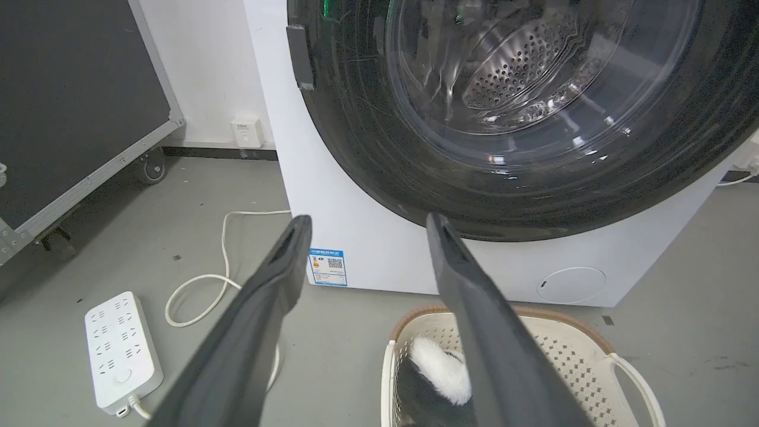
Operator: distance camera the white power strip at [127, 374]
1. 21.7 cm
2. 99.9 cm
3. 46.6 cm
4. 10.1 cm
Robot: 3
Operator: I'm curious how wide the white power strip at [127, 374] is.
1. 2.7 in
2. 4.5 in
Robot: 2
